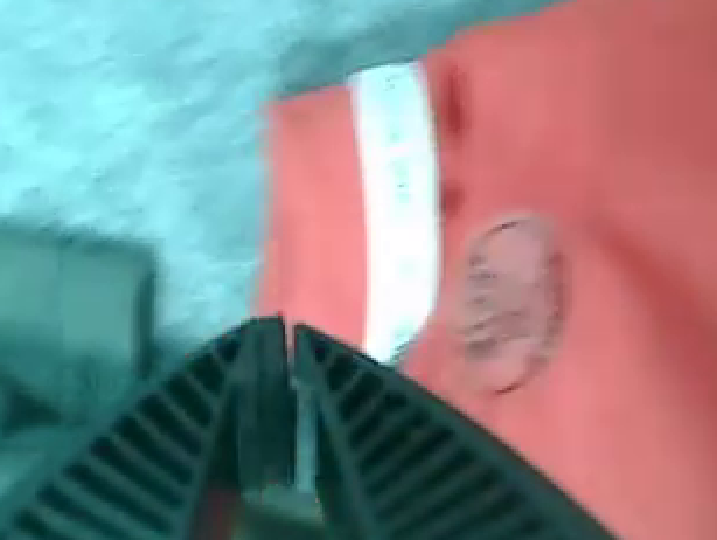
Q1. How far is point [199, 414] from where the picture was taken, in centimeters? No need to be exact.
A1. approximately 11 cm

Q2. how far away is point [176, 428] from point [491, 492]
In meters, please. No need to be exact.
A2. approximately 0.03 m

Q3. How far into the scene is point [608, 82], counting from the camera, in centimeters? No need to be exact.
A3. approximately 19 cm

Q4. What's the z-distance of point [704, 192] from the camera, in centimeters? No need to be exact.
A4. approximately 19 cm

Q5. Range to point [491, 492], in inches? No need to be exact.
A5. approximately 4 in

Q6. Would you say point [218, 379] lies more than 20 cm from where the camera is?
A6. no

